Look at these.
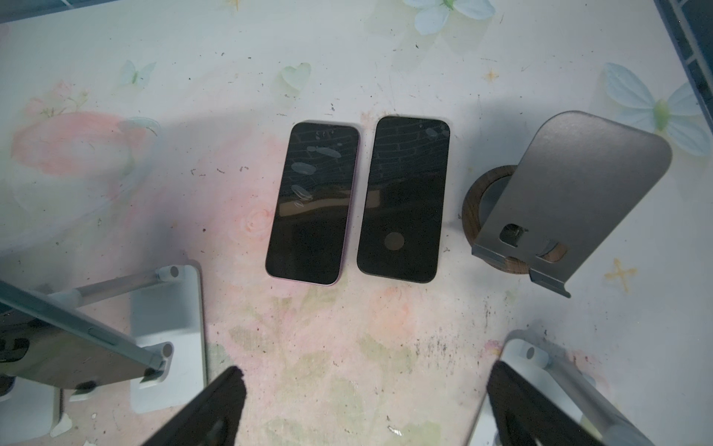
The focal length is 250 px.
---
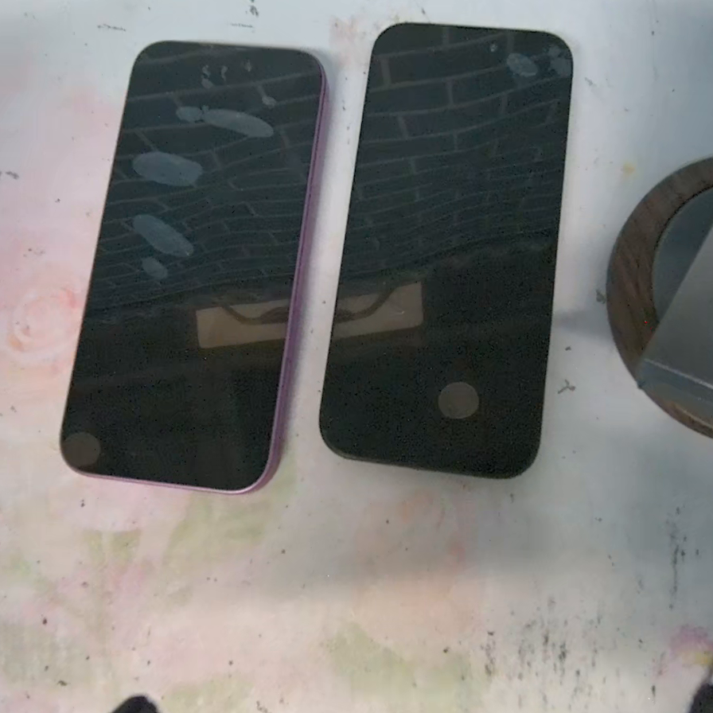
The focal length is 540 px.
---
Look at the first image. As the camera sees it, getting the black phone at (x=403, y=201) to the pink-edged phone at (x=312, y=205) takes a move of 8.6 cm to the left, 0.3 cm down and 0.4 cm forward.
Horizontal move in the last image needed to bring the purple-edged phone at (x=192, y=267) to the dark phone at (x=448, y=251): right.
